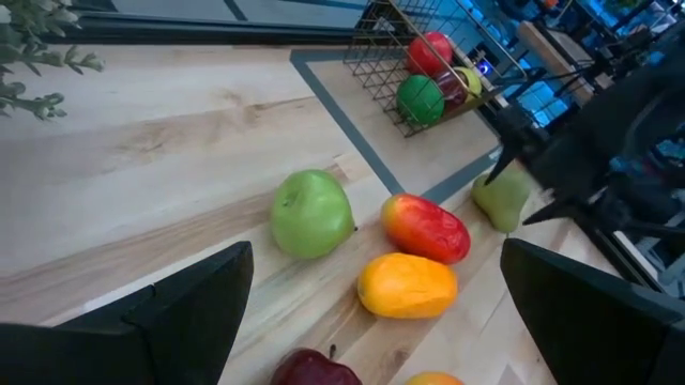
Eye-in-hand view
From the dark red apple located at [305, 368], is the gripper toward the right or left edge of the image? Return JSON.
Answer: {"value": "right"}
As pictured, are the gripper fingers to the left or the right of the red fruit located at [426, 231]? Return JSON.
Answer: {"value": "left"}
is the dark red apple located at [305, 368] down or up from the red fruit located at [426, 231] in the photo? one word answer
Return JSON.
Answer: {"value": "down"}
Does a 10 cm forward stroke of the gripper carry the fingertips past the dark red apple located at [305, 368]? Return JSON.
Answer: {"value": true}
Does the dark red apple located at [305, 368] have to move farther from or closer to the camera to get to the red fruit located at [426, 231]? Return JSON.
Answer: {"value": "farther"}
